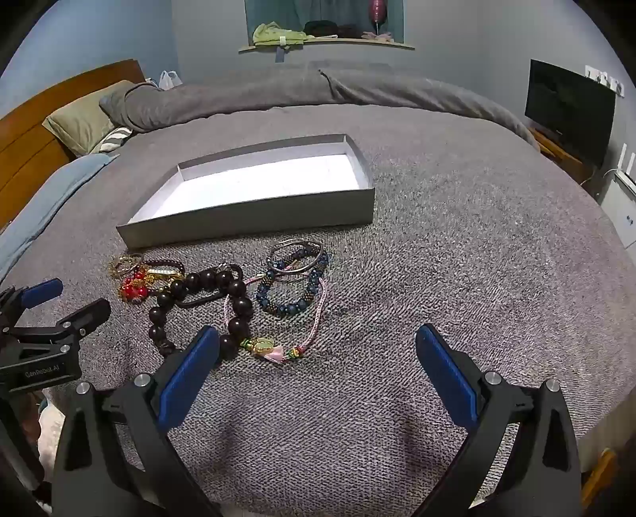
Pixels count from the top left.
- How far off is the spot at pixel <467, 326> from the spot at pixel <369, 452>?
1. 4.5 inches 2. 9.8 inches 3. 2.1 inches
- 1.
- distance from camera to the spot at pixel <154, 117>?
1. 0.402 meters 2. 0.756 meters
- 2.
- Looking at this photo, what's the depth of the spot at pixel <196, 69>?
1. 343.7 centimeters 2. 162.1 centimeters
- 2.
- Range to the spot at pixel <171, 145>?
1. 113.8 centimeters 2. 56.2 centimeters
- 2.
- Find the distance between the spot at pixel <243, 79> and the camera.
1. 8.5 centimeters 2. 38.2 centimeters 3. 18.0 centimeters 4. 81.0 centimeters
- 4.
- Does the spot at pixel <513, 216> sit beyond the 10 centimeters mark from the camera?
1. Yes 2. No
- 1.
